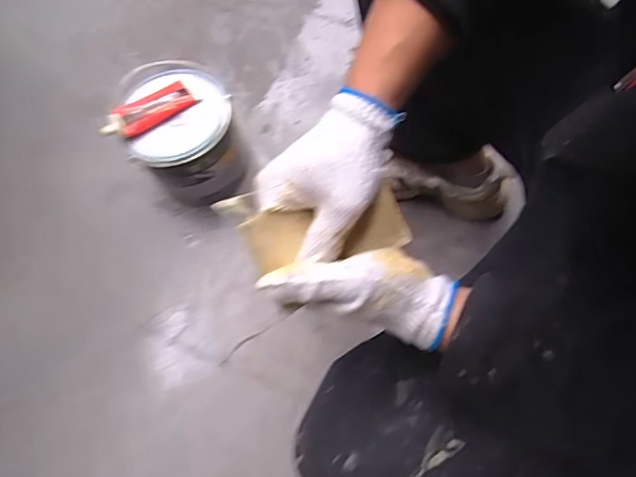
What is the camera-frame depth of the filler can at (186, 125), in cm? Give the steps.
Edge pixels: (127, 74), (241, 187)
True span across the view: about 25.4 cm
Apparent span = sqrt((241 - 127)^2 + (187 - 74)^2) = 161 px
Focal length: about 520 px
Depth = focal length * true span / apparent span = 520 * 25.4 / 161 = 82.0 cm
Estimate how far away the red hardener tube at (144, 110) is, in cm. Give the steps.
Edge pixels: (102, 134), (189, 90)
True span across the view: about 13.8 cm
Apparent span = sqrt((189 - 102)^2 + (134 - 90)^2) = 97 px
Depth = focal length * true span / apparent span = 520 * 13.8 / 97 = 74.0 cm
